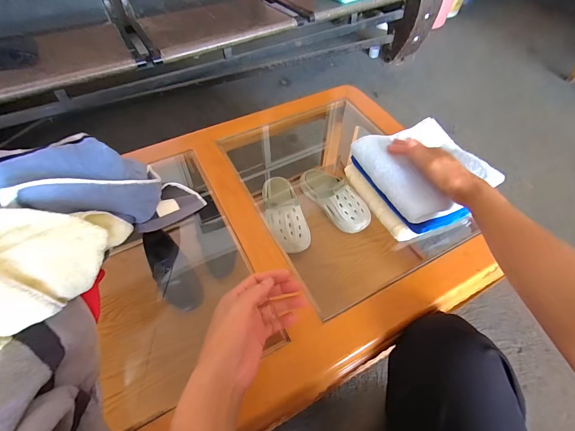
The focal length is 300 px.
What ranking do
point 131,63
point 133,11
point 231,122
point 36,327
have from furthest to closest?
point 133,11 > point 131,63 > point 231,122 > point 36,327

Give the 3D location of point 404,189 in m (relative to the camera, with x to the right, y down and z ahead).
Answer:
(0.184, -0.041, 0.472)

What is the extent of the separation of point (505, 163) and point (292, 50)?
0.982 m

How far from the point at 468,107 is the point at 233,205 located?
1.223 m

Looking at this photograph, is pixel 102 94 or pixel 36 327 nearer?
pixel 36 327

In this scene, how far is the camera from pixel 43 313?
0.320 metres

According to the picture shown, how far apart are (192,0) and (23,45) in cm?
68.3

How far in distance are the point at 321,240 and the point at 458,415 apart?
57.5cm

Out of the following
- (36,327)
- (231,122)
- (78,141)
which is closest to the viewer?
(36,327)

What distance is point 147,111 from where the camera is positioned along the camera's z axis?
1.261 meters

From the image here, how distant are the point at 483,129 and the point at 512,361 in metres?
0.922

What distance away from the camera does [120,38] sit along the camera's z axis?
108.2 cm

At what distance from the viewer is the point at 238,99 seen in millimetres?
1423

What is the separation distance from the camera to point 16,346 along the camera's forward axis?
12.39 inches

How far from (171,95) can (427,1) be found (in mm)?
1177

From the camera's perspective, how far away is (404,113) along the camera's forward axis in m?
1.361

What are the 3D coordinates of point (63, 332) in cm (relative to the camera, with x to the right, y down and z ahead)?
(-26.4, 13.8, 35.3)

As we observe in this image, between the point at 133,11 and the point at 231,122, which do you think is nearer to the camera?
the point at 231,122

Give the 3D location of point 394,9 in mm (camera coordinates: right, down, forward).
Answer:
(490, -948, 1380)

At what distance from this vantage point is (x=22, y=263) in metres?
0.323

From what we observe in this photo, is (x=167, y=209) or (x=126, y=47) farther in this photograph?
(x=126, y=47)

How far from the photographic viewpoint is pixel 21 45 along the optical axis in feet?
3.099

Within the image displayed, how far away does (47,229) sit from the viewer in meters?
0.343
